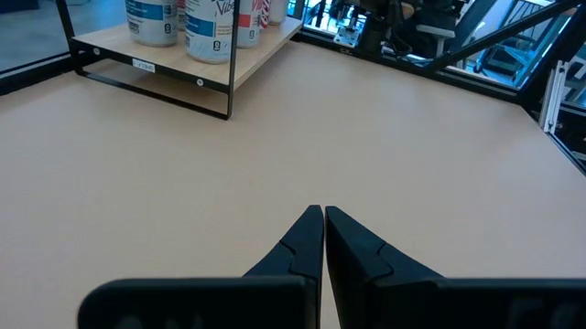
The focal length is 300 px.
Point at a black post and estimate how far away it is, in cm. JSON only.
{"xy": [540, 16], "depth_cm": 58.8}
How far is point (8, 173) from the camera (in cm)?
24.5
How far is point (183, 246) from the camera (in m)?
0.226
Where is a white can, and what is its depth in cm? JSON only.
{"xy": [151, 14], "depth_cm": 35.3}
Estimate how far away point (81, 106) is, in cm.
33.7
